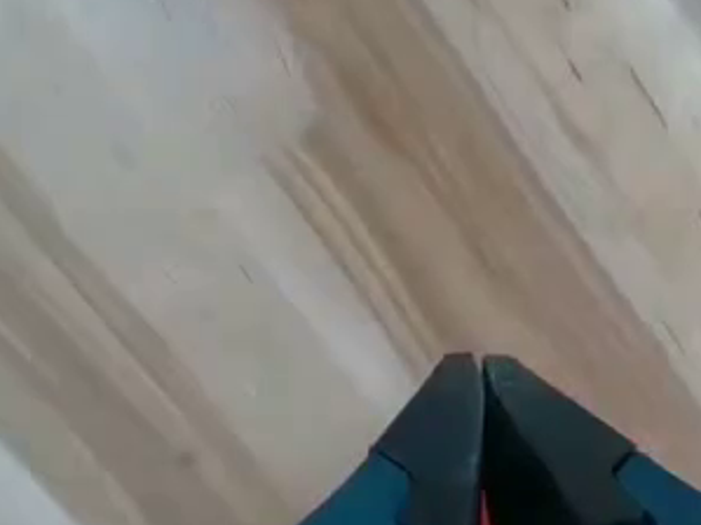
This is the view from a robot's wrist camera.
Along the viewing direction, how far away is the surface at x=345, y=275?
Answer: 21.3 cm
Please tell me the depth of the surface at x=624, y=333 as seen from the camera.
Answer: 21.6 cm
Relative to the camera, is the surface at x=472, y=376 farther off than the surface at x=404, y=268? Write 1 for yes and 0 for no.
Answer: 0
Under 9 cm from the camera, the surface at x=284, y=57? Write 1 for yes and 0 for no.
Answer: 0
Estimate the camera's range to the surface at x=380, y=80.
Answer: 20.6 cm
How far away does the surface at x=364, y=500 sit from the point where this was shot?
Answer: 6.5 cm
